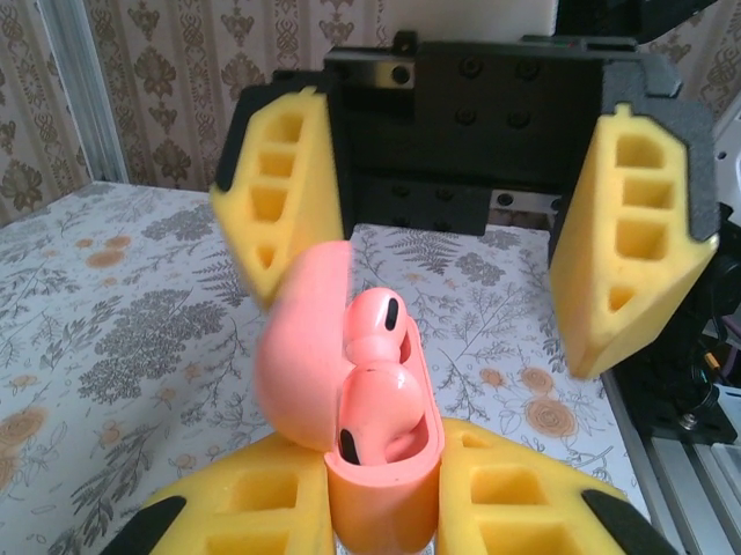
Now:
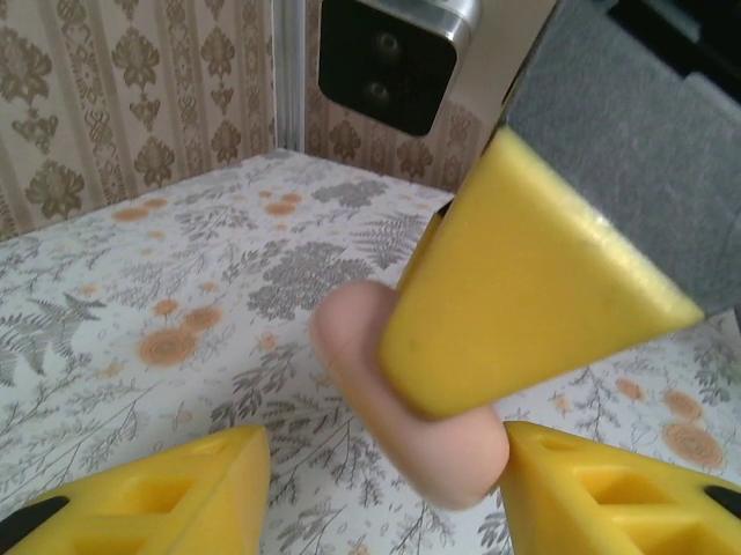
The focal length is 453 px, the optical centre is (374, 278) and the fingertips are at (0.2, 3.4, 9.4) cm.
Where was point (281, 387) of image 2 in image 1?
[136, 487]
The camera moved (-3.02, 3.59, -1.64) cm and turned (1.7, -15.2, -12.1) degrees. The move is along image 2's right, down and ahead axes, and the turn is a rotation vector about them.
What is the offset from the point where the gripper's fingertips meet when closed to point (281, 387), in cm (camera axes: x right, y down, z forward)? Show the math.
In image 1: (136, 487)
Lens distortion: small
Corrected for the turn = (136, 487) rotated by (-1.7, 15.2, 12.1) degrees = (236, 443)
Parallax in y = 443 - 387 = 56 px
Pixels from centre = 443 - 278 = 165 px
Depth = (focal length · move down - pixels from centre · move ahead) / parallax = (453 · 3.59 - 165 · (-1.64)) / 56 = (1626.27 - (-270.6)) / 56 = 1896.87 / 56 = 33.9 cm
Right of the camera = (x - centre x) · depth / focal length = (281 - 374) · 33.9 / 453 = -7.0 cm
Down from the camera = (y - centre y) · depth / focal length = (387 - 278) · 33.9 / 453 = 8.2 cm
Offset = (right, down, depth) - fingertips = (-7.0, 8.2, 33.9) - (0.2, 3.4, 9.4) = (-7.2, 4.8, 24.5) cm
Between the fingers? no
